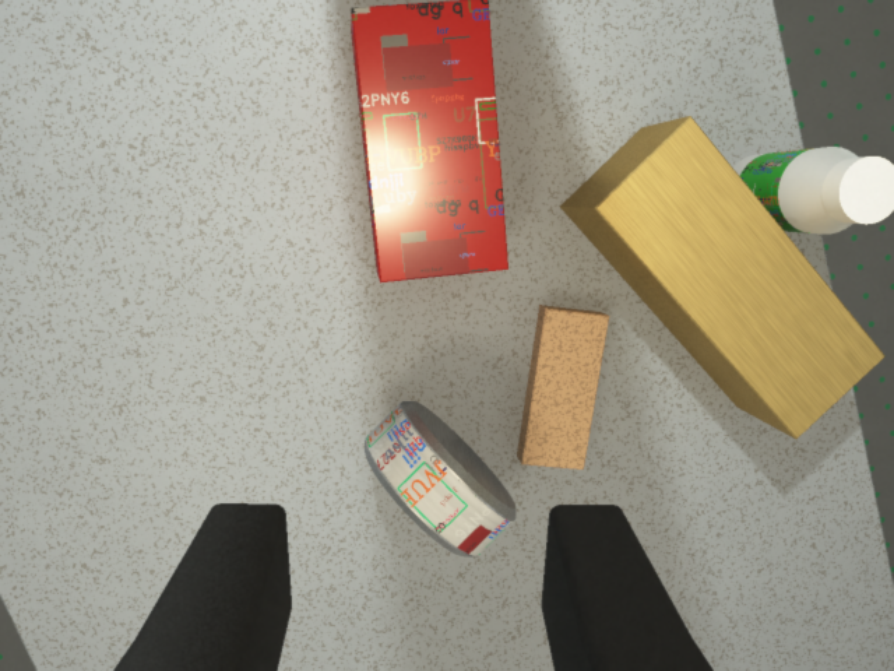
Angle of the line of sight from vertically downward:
12 degrees
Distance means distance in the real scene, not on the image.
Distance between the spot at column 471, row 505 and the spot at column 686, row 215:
174 millimetres
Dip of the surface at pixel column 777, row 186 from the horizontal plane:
90 degrees
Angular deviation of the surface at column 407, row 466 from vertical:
50 degrees
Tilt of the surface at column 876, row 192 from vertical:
90 degrees
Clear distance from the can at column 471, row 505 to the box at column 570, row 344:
17 millimetres
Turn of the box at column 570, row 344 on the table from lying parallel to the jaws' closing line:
83 degrees
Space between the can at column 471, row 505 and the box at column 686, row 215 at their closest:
130 millimetres
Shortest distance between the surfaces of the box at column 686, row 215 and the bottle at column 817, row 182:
7 millimetres
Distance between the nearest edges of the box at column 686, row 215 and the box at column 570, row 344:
22 millimetres
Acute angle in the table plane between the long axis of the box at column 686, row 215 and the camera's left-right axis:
47 degrees
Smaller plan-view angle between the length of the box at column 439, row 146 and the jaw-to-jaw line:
84 degrees
